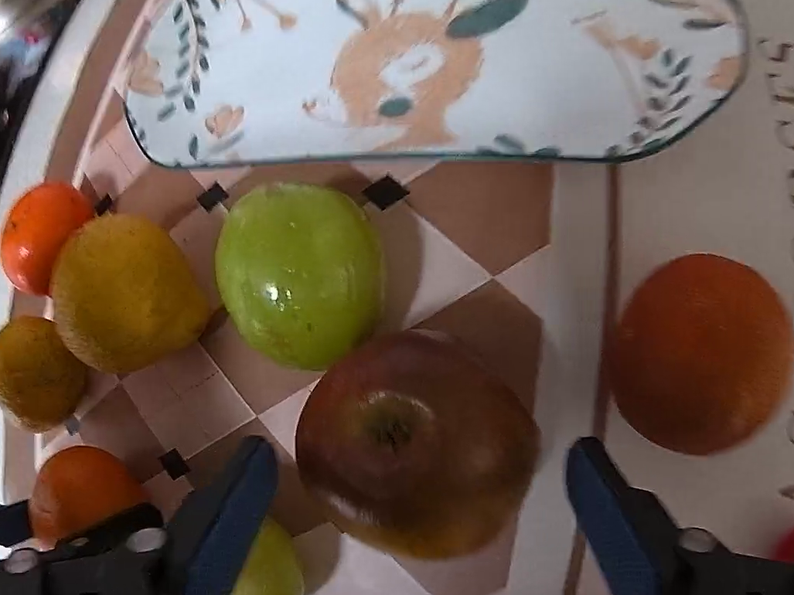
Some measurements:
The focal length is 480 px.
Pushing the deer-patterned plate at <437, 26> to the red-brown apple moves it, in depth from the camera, closer
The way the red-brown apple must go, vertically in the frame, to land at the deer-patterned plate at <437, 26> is up.
